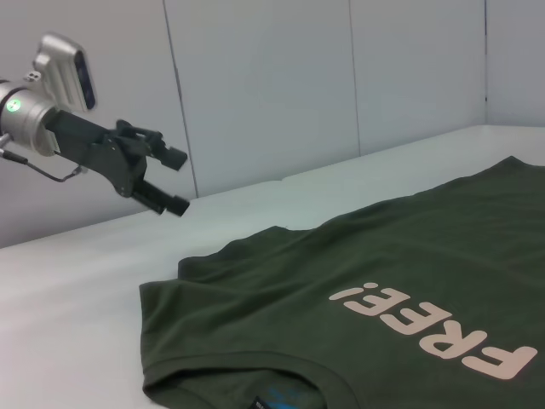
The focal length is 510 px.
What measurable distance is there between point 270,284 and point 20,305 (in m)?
0.274

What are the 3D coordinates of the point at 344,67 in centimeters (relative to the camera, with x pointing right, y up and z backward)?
(13.8, 28.5, -106.7)

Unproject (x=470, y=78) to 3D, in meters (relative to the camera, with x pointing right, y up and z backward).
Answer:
(0.461, 0.304, -1.244)

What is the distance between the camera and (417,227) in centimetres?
62.4

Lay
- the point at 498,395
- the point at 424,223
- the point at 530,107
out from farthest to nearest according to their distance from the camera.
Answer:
the point at 530,107
the point at 424,223
the point at 498,395

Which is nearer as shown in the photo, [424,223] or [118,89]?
[424,223]

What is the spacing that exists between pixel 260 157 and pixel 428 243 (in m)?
0.500

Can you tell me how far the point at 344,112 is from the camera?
1090mm

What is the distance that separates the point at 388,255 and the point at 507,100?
849mm

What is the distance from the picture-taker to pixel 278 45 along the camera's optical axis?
3.227 feet

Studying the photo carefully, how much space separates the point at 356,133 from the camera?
3.660ft

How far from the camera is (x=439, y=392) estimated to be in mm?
328

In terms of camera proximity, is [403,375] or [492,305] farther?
[492,305]

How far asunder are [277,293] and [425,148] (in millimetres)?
722

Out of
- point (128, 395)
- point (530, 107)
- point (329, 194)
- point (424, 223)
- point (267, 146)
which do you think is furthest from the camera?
point (530, 107)

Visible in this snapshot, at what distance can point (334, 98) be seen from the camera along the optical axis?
107.0 centimetres

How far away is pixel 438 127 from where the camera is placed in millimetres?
1229

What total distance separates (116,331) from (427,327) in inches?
10.79

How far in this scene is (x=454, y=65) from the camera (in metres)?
1.212

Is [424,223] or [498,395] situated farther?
[424,223]

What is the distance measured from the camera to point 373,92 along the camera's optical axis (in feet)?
3.664

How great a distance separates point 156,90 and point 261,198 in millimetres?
259

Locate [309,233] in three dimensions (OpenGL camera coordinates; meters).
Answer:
(0.039, -0.033, -0.635)
